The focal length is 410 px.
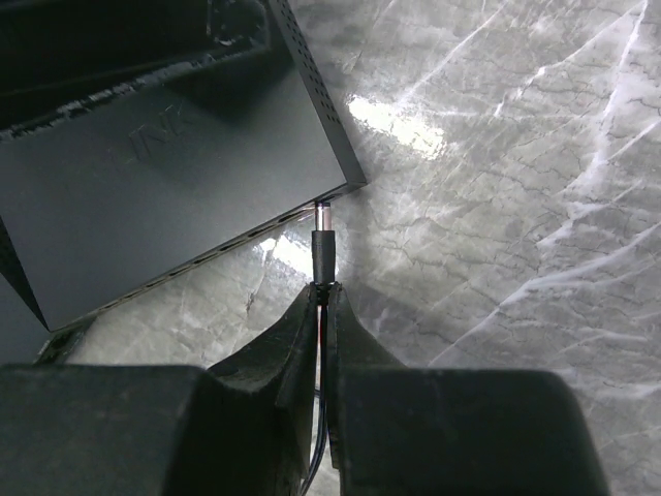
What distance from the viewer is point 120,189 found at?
16.0cm

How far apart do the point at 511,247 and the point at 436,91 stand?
60 millimetres

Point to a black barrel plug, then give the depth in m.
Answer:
(321,251), 0.140 m

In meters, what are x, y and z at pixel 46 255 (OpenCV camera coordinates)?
(-0.130, 0.004, 0.179)

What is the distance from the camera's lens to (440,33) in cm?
13.8

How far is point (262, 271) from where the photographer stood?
17.3 centimetres

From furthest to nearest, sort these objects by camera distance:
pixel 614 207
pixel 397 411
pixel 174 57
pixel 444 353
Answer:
pixel 444 353 → pixel 614 207 → pixel 174 57 → pixel 397 411

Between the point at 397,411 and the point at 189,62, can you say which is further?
the point at 189,62

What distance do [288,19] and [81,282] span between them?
13.8 centimetres

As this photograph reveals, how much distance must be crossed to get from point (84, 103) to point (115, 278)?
89mm

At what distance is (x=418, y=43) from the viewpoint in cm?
14.1

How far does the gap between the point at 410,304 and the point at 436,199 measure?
1.58 inches

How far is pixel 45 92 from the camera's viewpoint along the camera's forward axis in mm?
97

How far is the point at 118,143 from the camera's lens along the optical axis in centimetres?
15.7

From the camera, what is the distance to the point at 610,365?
134mm

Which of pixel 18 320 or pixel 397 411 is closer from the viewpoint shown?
pixel 397 411

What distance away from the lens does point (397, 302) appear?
156 mm

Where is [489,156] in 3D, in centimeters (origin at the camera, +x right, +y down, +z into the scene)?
(5.1, -3.0, 13.8)

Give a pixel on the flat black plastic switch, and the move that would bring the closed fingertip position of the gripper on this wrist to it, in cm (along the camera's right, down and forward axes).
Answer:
(176, 176), offset (-5.5, -4.4, 0.2)
